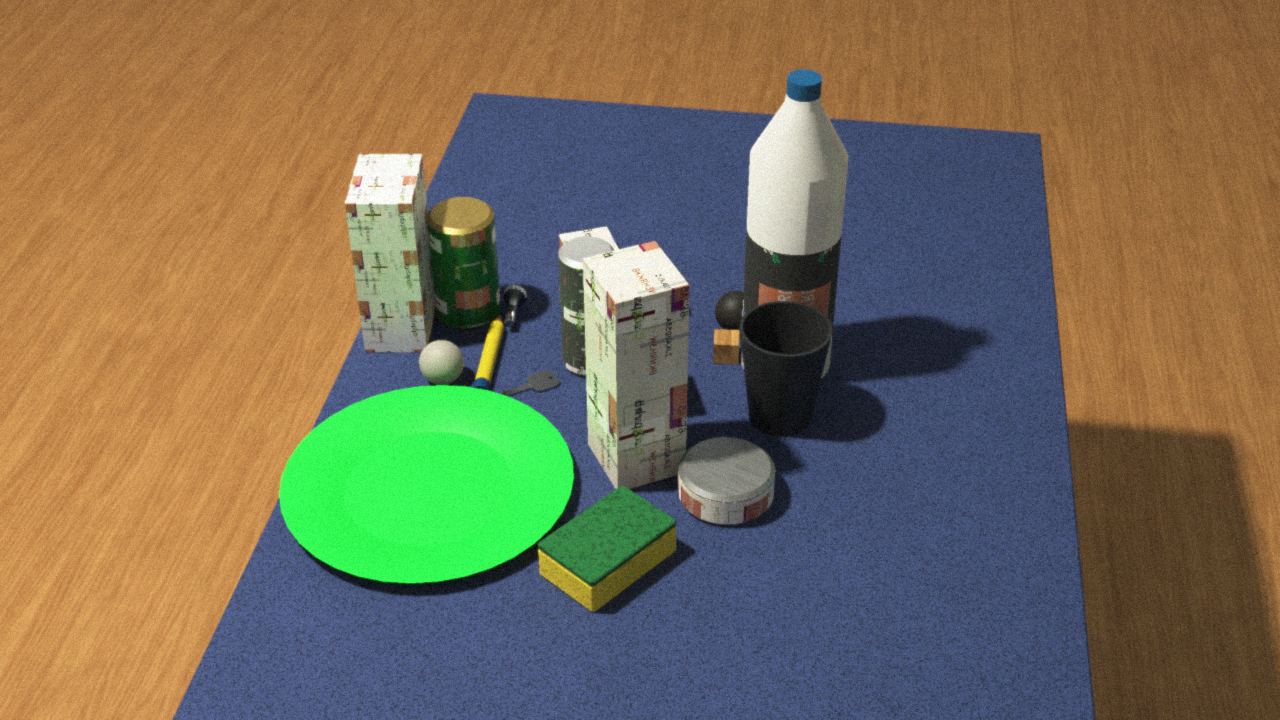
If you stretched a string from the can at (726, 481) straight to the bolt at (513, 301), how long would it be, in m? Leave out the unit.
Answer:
0.4
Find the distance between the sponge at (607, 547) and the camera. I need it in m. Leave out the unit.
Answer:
1.3
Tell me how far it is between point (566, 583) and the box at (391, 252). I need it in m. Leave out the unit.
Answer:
0.4
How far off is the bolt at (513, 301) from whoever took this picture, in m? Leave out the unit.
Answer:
1.6
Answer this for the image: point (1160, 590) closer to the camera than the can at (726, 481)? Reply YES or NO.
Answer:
NO
